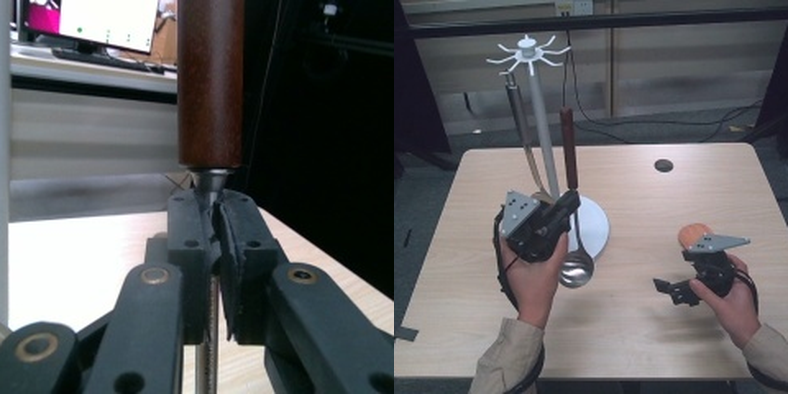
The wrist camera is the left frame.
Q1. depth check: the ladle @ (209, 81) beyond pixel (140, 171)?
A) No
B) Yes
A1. A)

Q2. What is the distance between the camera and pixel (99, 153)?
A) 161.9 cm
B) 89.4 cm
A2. A)

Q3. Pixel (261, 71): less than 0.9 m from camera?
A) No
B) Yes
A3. A)

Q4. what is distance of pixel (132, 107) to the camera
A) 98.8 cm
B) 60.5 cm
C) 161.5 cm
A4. C)

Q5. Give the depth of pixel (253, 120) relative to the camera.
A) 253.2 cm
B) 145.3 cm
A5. B)

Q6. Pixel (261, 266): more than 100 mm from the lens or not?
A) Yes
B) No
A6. B)

